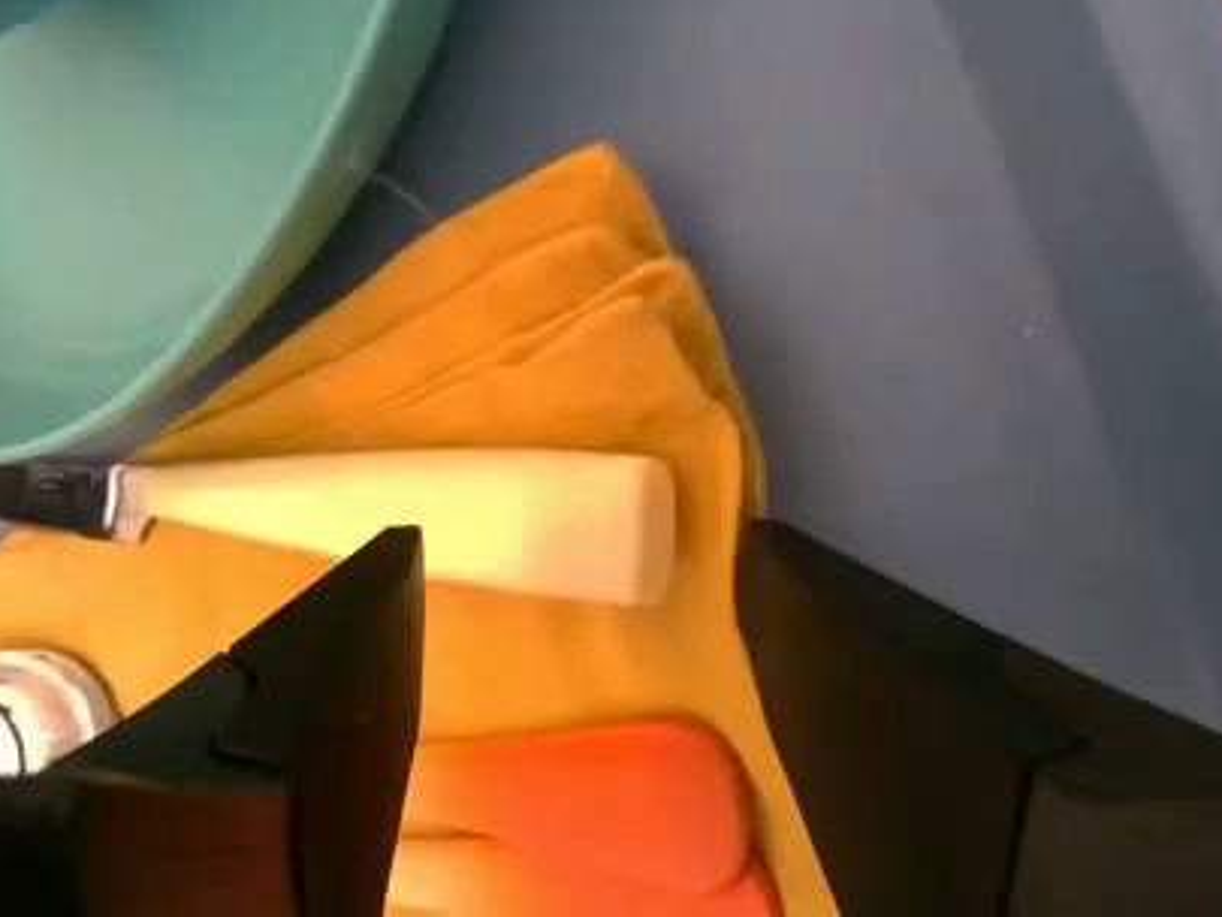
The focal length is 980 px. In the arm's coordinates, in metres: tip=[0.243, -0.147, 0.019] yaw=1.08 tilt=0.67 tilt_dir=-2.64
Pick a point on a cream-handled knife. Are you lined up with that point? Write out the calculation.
Cream-handled knife: at (544, 523)
Spot straight below the gripper: (608, 543)
Offset right in the picture ≈ -0.010 m
Offset up in the picture ≈ 0.002 m
Picture right, in the arm's axes = (cos(yaw), sin(yaw)) = (cos(1.08), sin(1.08)) = (0.471, 0.882)
Picture up, in the arm's axes = (-sin(yaw), cos(yaw)) = (-0.882, 0.471)
Move = offset right × picture right + offset up × picture up = -0.010 × (0.471, 0.882) + 0.002 × (-0.882, 0.471) = (-0.006, -0.008) m
Goal = tip + move = (0.243, -0.147) + (-0.006, -0.008) = (0.237, -0.155) m
Length of the move = √((-0.006)² + (-0.008)²) = 0.010 m
Lined up (within 0.02 m)? 0.010 < 0.02, so yes
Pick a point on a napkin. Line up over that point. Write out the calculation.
Napkin: at (529, 333)
Spot straight below the gripper: (608, 543)
Offset right in the picture ≈ -0.016 m
Offset up in the picture ≈ 0.026 m
Picture right, in the arm's axes = (cos(yaw), sin(yaw)) = (cos(1.08), sin(1.08)) = (0.471, 0.882)
Picture up, in the arm's axes = (-sin(yaw), cos(yaw)) = (-0.882, 0.471)
Move = offset right × picture right + offset up × picture up = -0.016 × (0.471, 0.882) + 0.026 × (-0.882, 0.471) = (-0.030, -0.002) m
Goal = tip + move = (0.243, -0.147) + (-0.030, -0.002) = (0.213, -0.149) m
Length of the move = √((-0.030)² + (-0.002)²) = 0.030 m
Lined up already (within 0.02 m)? 0.030 ≥ 0.02, so no
